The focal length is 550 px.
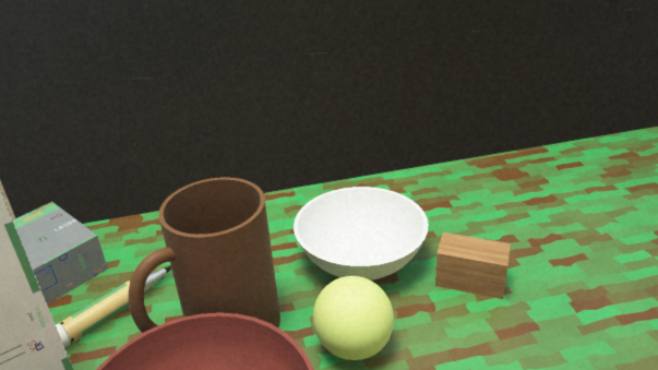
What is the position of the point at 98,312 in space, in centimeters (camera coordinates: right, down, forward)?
(-18.1, 10.0, 42.5)

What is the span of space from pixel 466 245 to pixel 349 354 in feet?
0.45

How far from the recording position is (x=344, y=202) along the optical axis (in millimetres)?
515

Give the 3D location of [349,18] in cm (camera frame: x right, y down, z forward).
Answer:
(3.3, -26.9, 87.1)

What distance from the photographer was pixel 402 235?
0.49 meters

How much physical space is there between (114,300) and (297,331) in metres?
0.15

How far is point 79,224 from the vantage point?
0.49 meters

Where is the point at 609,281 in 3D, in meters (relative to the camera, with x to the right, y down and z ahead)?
(0.223, 0.076, 0.453)

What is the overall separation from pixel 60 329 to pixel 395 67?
688 mm

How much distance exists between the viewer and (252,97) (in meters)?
0.90

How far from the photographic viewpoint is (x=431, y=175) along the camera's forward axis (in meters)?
0.60

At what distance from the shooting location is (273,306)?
1.335 ft

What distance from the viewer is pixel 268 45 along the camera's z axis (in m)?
0.86

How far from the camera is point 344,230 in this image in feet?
1.68

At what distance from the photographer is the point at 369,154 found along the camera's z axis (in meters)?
1.01
